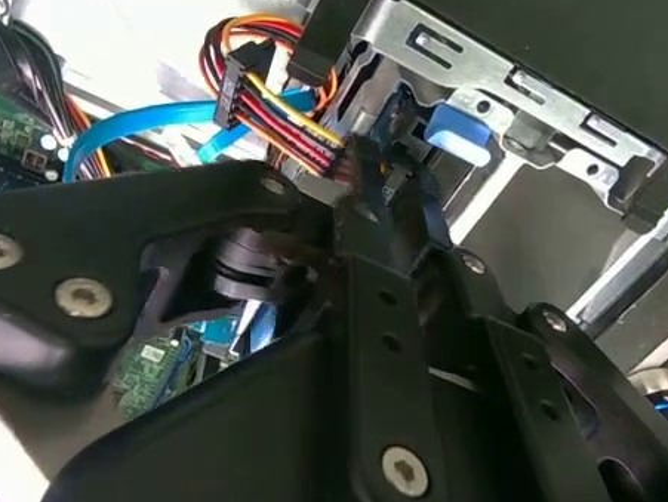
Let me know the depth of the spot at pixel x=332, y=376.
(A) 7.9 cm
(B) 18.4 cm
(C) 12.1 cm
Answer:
(A) 7.9 cm
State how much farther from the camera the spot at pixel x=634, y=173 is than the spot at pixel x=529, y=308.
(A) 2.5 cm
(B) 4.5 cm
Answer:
(A) 2.5 cm
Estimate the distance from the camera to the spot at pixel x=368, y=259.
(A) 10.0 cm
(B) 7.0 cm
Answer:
(A) 10.0 cm
